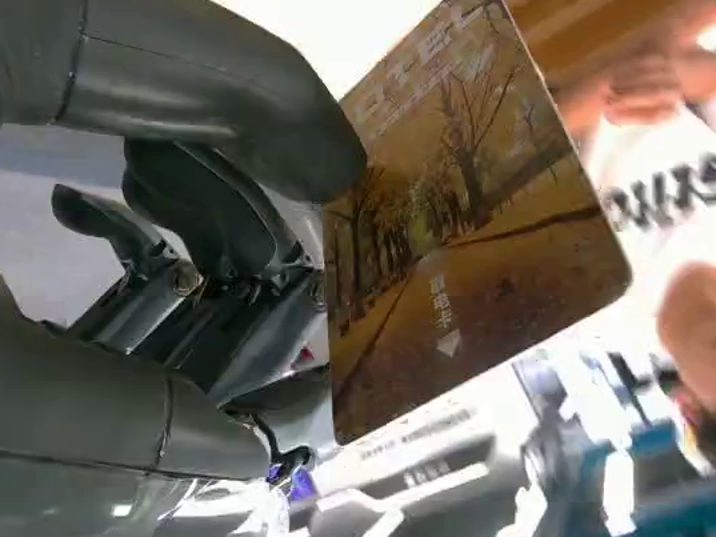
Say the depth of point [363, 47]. 45.9 cm
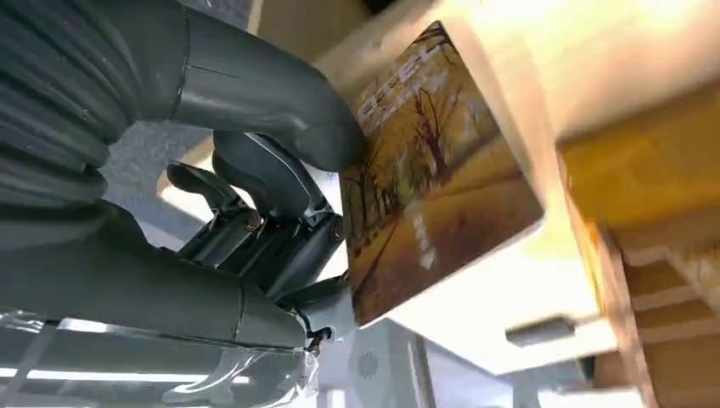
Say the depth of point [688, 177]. 15.4 cm
